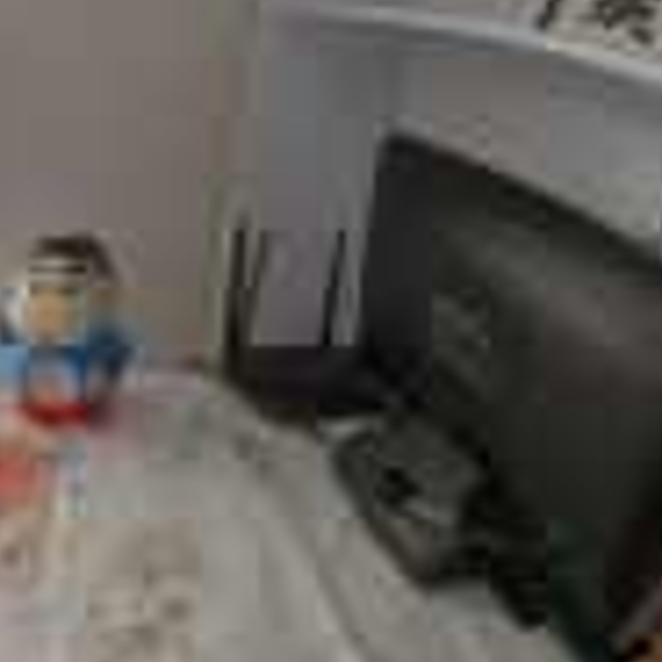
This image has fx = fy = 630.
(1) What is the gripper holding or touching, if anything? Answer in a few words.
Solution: Nothing that can be seen.
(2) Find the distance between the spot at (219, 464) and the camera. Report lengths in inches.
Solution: 26.7 inches.
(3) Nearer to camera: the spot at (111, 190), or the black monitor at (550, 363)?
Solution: The black monitor at (550, 363).
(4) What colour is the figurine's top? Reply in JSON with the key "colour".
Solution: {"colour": "blue"}
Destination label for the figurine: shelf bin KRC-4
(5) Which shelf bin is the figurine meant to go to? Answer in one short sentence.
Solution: The figurine should go to shelf bin KRC-4.
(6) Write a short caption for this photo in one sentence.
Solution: A cartoon figurine, a router with upright antennas and the back of a monitor on a cloth-covered surface.
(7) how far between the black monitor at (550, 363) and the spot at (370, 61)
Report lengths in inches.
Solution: 26.4 inches.
